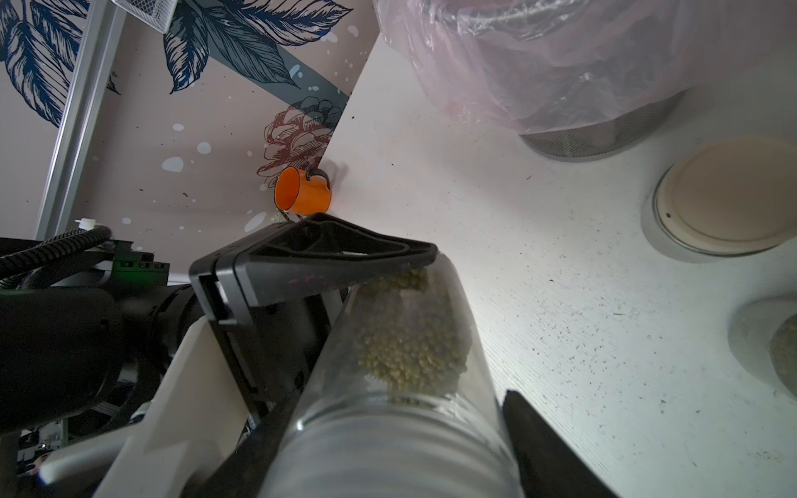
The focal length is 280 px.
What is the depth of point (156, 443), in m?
0.080
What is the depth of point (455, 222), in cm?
44.5
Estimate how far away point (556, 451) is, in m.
0.067
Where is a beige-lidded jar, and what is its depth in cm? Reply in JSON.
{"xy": [728, 198], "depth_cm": 20.1}
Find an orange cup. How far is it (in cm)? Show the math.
Location: (304, 196)
Endpoints: (275, 189), (331, 195)
Size in the image = √((331 - 275)² + (195 - 189)²) = 56 px
Actual size ≈ 11.7 cm
Distance = focal length · actual size / size in the image = 280 · 11.7 / 56 = 58.5 cm
